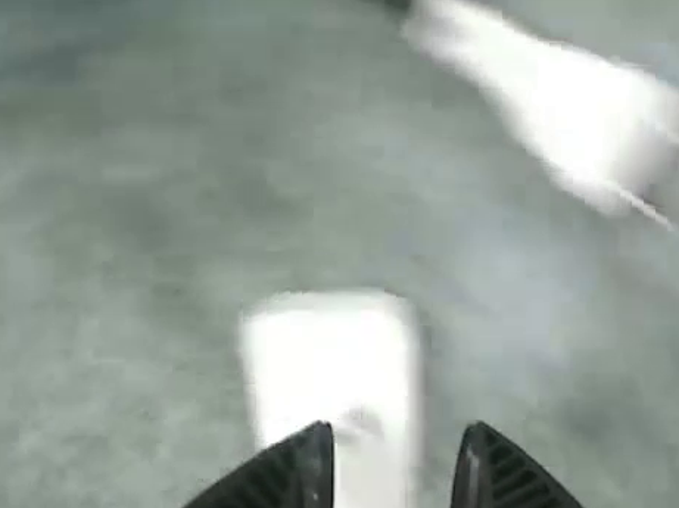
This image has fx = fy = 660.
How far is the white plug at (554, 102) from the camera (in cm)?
13.1
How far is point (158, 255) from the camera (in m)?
0.140
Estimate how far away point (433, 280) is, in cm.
14.3
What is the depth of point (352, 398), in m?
0.130
